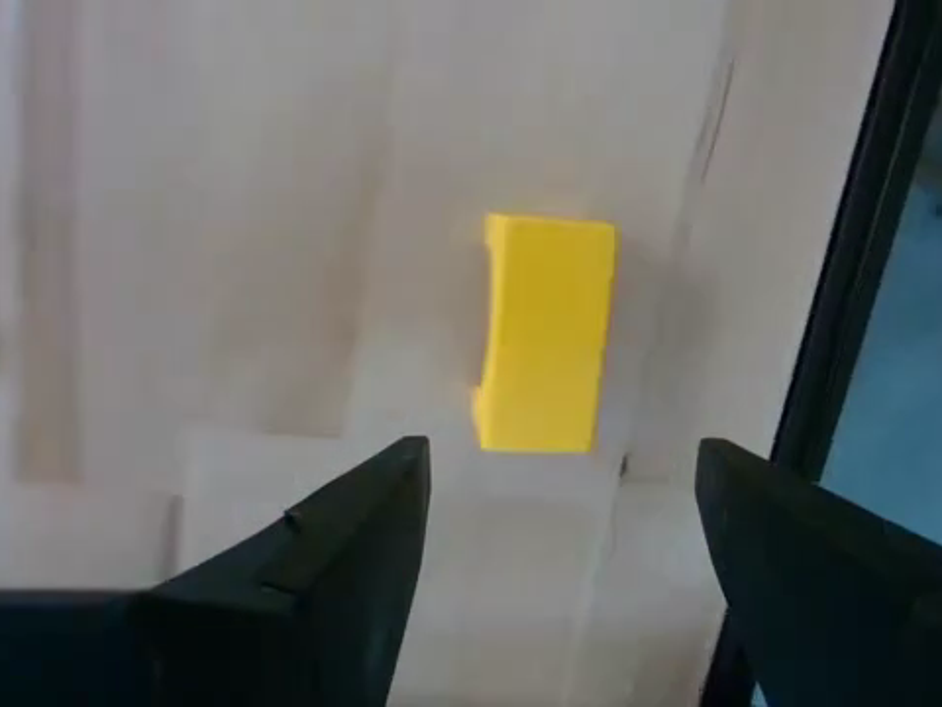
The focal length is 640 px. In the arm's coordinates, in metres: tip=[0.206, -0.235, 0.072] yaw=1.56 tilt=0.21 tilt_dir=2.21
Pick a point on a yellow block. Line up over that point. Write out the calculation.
Yellow block: at (546, 334)
Where the gripper would land: (514, 380)
Gap right in the image ≈ 0.009 m
Gap up in the image ≈ 0.012 m
Image right, in the arm's axes = (cos(yaw), sin(yaw)) = (cos(1.56), sin(1.56)) = (0.011, 1.000)
Image up, in the arm's axes = (-sin(yaw), cos(yaw)) = (-1.000, 0.011)
Move = gap right * image right + gap up * image up = 0.009 * (0.011, 1.000) + 0.012 * (-1.000, 0.011) = (-0.012, 0.009) m
Target = tip + move = (0.206, -0.235) + (-0.012, 0.009) = (0.194, -0.226) m
Length of the move = sqrt((-0.012)^2 + 0.009^2) = 0.015 m
Lined up before moving (within 0.02 m)? 0.015 < 0.02, so yes
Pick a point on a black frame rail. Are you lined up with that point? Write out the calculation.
Black frame rail: at (866, 295)
Where the gripper would land: (514, 380)
Gap right in the image ≈ 0.125 m
Gap up in the image ≈ 0.016 m
Image right, in the arm's axes = (cos(yaw), sin(yaw)) = (cos(1.56), sin(1.56)) = (0.011, 1.000)
Image up, in the arm's axes = (-sin(yaw), cos(yaw)) = (-1.000, 0.011)
Move = gap right * image right + gap up * image up = 0.125 * (0.011, 1.000) + 0.016 * (-1.000, 0.011) = (-0.015, 0.125) m
Target = tip + move = (0.206, -0.235) + (-0.015, 0.125) = (0.191, -0.110) m
Length of the move = sqrt((-0.015)^2 + 0.125^2) = 0.126 m
Lined up (within 0.02 m)? 0.126 >= 0.02, so no
